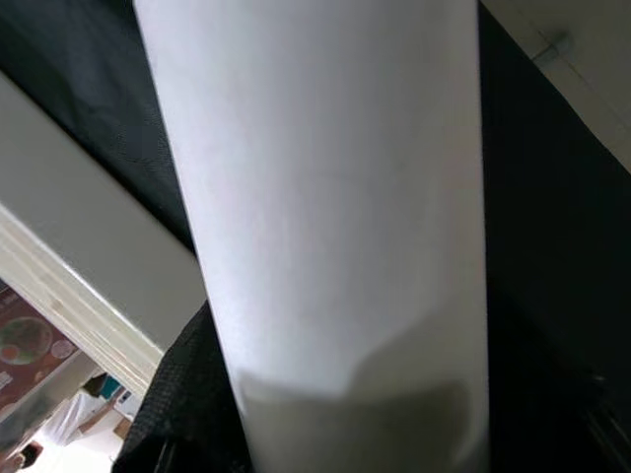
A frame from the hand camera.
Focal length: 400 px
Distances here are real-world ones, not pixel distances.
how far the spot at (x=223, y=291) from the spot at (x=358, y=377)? 22 mm
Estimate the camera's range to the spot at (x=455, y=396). 57 mm
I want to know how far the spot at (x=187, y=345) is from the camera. 66 mm
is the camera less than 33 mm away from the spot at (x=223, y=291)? no
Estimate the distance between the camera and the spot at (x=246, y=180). 52 mm
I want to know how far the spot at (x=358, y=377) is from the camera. 54 mm
